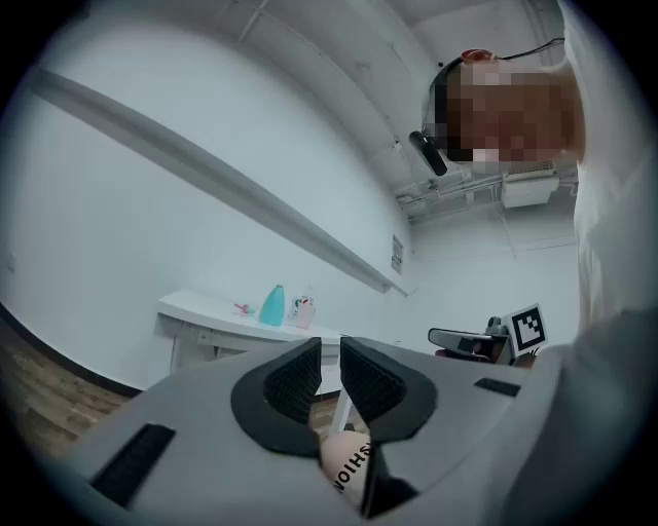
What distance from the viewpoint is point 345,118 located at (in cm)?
160.7

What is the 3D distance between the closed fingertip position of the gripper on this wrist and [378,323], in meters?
2.152

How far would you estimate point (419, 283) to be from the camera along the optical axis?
253.1 cm

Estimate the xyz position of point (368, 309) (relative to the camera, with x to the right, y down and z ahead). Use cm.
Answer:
(47.3, 58.7, 186.1)

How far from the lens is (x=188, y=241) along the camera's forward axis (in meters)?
0.716

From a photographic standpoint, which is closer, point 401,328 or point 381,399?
point 381,399

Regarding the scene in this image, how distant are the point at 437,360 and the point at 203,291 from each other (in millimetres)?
1055

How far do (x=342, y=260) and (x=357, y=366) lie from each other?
60.53 inches

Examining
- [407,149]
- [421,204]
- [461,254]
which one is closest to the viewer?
[407,149]

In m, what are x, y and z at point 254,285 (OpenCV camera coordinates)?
(-0.508, 0.150, 0.973)

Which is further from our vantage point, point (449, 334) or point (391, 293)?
point (391, 293)

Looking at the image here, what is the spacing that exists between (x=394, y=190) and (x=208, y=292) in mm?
2896

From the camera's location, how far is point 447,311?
2035mm

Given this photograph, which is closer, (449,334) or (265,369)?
(265,369)

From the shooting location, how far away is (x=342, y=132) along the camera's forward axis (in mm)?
1674

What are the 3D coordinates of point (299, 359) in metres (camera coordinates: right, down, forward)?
(-0.018, 0.057, 0.082)

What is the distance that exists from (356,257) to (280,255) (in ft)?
2.595

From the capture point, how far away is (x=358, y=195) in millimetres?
1705

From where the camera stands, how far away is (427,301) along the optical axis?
2.321 metres

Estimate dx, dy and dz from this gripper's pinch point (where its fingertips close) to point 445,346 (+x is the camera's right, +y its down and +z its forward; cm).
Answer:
(16.4, 7.2, 7.4)

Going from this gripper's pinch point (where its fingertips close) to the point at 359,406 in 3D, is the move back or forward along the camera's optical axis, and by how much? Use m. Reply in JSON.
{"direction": "back", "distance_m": 0.032}

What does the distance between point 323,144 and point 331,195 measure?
611 mm

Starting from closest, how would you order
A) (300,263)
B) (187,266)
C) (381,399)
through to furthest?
(381,399), (187,266), (300,263)

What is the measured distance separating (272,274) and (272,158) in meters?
0.857

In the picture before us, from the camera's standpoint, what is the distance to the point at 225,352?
0.353 meters

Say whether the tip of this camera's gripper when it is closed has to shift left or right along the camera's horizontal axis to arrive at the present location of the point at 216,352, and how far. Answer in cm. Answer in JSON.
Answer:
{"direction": "left", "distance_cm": 32.9}

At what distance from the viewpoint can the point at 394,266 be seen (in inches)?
87.53
